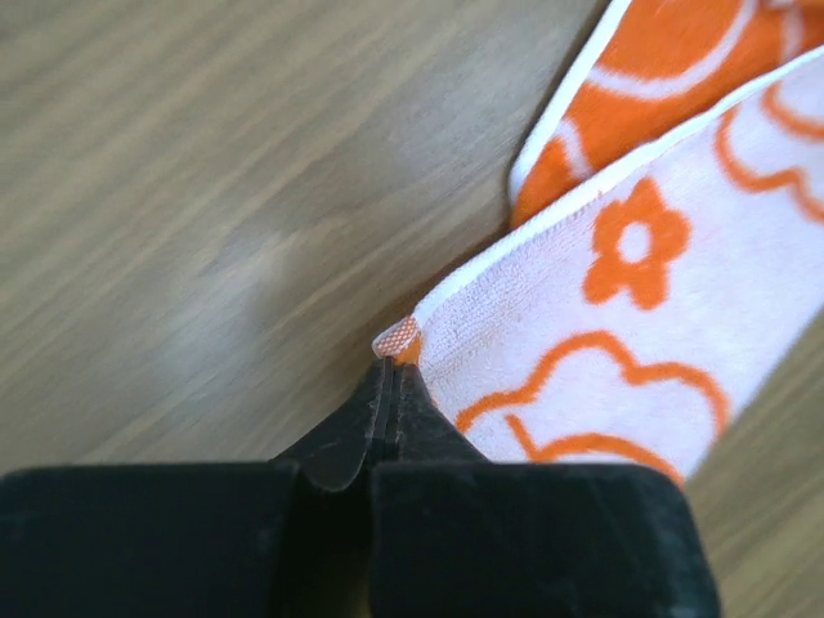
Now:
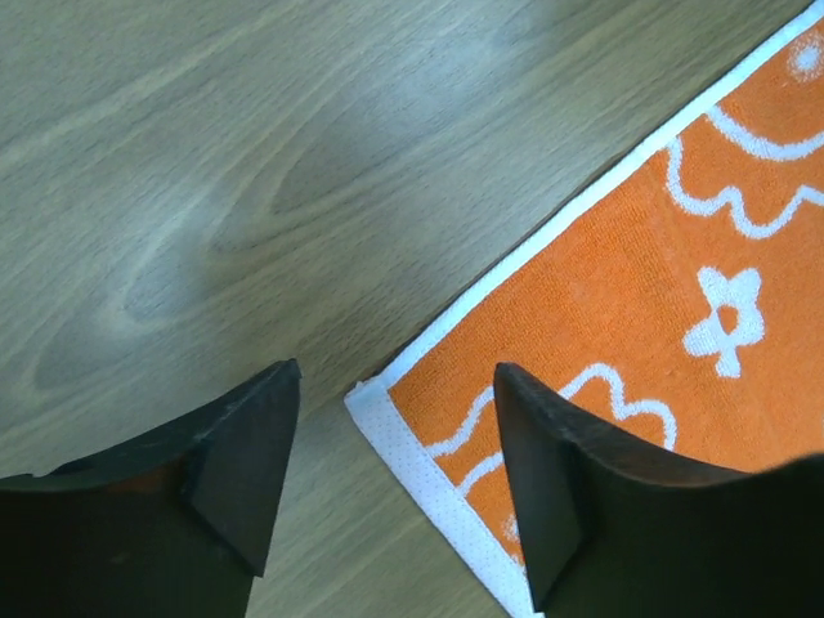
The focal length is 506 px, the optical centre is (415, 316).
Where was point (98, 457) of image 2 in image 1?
on the gripper
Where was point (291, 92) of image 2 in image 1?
[258, 415]
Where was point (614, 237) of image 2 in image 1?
hidden
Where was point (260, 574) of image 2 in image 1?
on the gripper
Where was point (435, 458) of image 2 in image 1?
out of view
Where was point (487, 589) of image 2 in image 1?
out of view
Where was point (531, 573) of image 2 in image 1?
on the gripper
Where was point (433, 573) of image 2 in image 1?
out of view
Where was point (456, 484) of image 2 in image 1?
out of view
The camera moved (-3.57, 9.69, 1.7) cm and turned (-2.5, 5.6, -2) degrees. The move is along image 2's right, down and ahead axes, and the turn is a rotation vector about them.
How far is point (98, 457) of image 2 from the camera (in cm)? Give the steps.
Same point in image 1: it moves with the camera, so can't triangulate
Depth by eye ≈ 8.0 cm
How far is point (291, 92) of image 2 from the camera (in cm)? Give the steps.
Same point in image 1: (258, 415)
Lens distortion: small
Without the rotation = (258, 415) rotated by (2.5, -5.6, 2) degrees = (200, 389)
Disparity in y = 389 - 92 = 297 px
Pixels from centre = 389 - 316 = 73 px
Depth = (focal length * move down - pixels from centre * move ahead) / disparity = (506 * 9.69 - 73 * 1.7) / 297 = (4903.14 - 124.1) / 297 = 4779.04 / 297 = 16.1 cm
